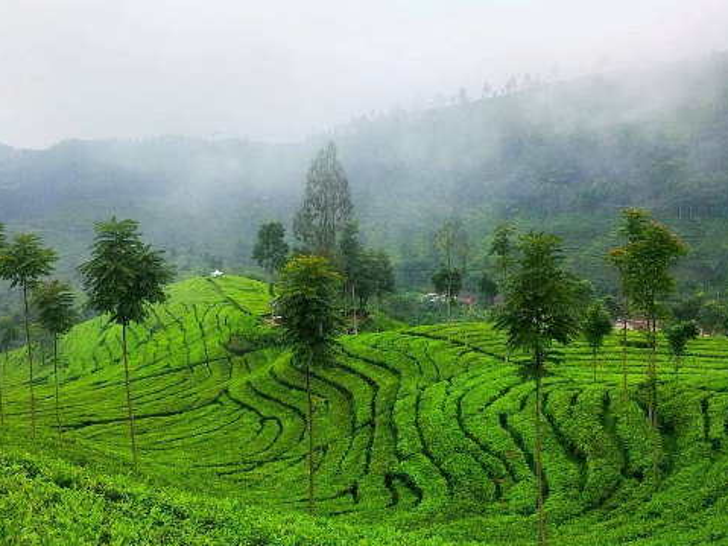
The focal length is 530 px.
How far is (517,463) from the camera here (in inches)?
1362

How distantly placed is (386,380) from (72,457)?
105ft

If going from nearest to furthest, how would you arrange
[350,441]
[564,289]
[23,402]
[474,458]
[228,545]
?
[228,545], [564,289], [474,458], [350,441], [23,402]

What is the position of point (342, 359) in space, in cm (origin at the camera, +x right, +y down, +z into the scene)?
(-256, 1017, 6163)

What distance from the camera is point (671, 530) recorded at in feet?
81.0

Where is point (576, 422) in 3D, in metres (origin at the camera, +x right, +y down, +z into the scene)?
(14.47, 10.19, 36.84)

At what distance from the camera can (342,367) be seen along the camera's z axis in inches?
2360

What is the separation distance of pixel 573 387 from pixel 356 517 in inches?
829

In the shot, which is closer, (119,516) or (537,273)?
(119,516)

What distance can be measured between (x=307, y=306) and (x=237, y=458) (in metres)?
23.3

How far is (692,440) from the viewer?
3274cm

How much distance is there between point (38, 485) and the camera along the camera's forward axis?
1516cm

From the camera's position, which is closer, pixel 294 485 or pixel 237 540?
pixel 237 540

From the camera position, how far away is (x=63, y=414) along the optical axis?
61.2m

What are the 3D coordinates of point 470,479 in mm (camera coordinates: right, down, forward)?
(6761, 13253, 34163)

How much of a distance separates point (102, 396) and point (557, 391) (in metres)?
58.1

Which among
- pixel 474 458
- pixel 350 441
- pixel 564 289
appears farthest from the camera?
pixel 350 441

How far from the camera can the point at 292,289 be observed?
28.5 meters

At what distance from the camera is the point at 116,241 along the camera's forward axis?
31.3 m

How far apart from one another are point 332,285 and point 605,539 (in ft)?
58.7

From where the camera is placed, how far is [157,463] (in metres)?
42.3

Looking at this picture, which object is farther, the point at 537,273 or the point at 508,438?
the point at 508,438

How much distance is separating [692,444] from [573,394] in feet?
30.9
